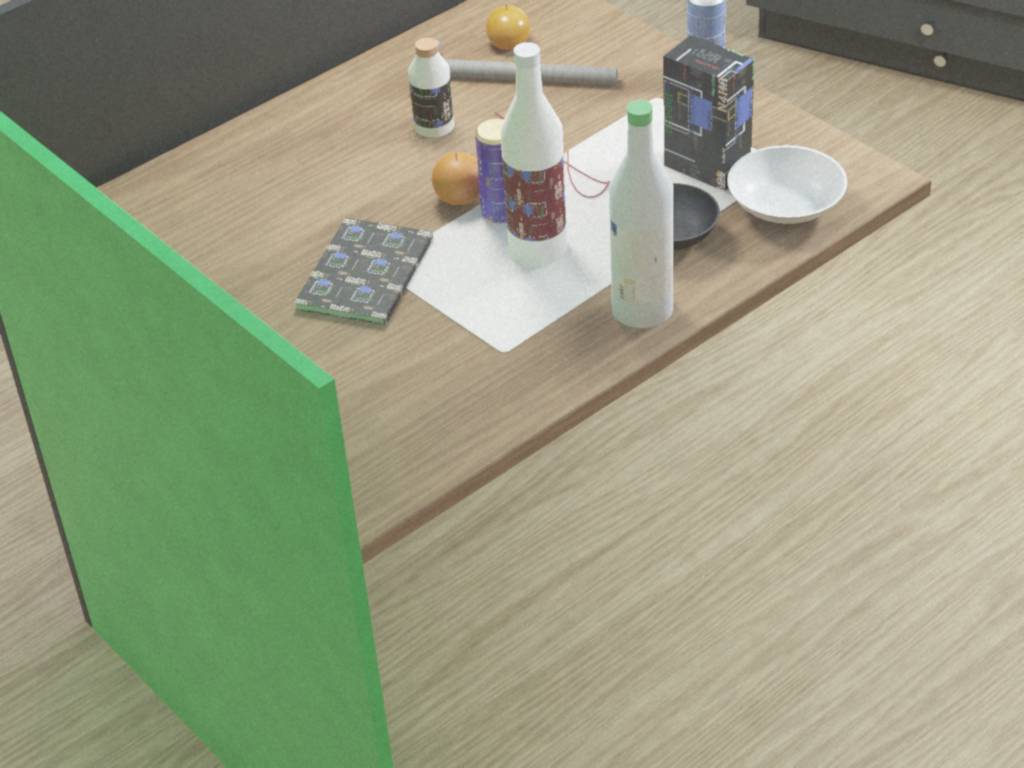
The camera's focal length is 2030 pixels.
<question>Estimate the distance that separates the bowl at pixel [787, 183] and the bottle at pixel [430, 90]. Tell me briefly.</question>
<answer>Straight line: 0.50 m.</answer>
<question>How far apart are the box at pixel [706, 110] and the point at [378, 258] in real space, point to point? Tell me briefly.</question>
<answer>The distance is about 0.46 m.</answer>
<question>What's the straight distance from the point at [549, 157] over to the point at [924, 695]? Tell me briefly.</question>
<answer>Close to 1.09 m.</answer>
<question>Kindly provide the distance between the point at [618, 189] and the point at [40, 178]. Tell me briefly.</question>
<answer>That's roughly 0.68 m.</answer>
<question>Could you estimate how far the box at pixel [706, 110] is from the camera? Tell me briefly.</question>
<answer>The box at pixel [706, 110] sits about 2.62 m away.</answer>
